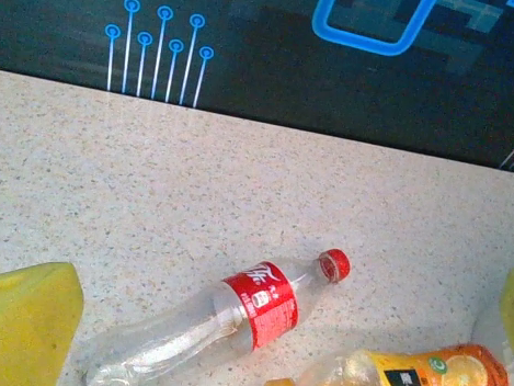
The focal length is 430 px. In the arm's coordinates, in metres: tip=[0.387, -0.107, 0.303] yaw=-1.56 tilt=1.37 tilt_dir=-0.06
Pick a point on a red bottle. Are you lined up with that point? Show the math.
Red bottle: pixel (251, 307)
Going straight down, the gripper lands: below the picture
Error right in the picture ~ 0.047 m
Error up in the picture ~ 0.118 m
Picture right, in the arm's axes = (cos(yaw), sin(yaw)) = (cos(-1.56), sin(-1.56)) = (0.011, -1.000)
Picture up, in the arm's axes = (-sin(yaw), cos(yaw)) = (1.000, 0.011)
Move = error right * picture right + error up * picture up = 0.047 * (0.011, -1.000) + 0.118 * (1.000, 0.011) = (0.119, -0.046) m
Goal = tip + move = (0.387, -0.107) + (0.119, -0.046) = (0.506, -0.153) m
Distance to move = sqrt(0.119**2 + (-0.046)**2) = 0.128 m
Lined up (within 0.02 m)? 0.128 >= 0.02, so no
